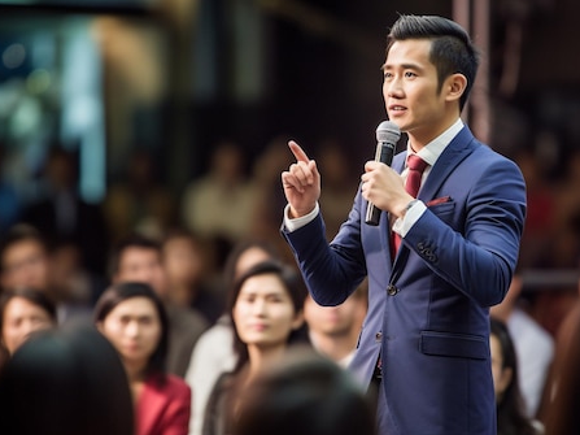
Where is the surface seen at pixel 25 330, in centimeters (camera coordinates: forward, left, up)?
(1068, 100, -43)

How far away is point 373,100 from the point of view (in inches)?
799

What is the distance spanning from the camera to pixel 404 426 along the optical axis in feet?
21.0

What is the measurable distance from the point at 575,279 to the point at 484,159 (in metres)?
8.81

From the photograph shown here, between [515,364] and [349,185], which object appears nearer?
[515,364]

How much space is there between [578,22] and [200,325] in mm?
4476

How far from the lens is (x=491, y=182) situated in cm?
640

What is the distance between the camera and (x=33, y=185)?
2025cm

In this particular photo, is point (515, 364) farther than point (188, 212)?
No

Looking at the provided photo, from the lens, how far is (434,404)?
20.8 feet

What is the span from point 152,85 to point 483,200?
1548 centimetres

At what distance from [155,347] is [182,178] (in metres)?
10.6

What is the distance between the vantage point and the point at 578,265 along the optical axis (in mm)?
16037

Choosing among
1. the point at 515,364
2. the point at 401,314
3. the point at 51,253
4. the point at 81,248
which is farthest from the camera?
the point at 81,248

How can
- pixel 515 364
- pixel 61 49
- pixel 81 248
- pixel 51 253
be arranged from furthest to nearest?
pixel 61 49 > pixel 81 248 > pixel 51 253 > pixel 515 364

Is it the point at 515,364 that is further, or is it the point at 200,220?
the point at 200,220

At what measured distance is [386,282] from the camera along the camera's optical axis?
21.6ft

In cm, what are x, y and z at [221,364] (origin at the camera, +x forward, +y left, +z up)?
(1137, 28, -59)

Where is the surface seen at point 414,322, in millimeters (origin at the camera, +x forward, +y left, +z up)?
(6416, -282, -238)

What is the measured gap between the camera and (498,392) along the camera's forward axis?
9.59 meters

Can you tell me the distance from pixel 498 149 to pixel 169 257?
1.93 m

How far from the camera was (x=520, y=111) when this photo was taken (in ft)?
60.5

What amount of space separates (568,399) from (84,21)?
706 inches
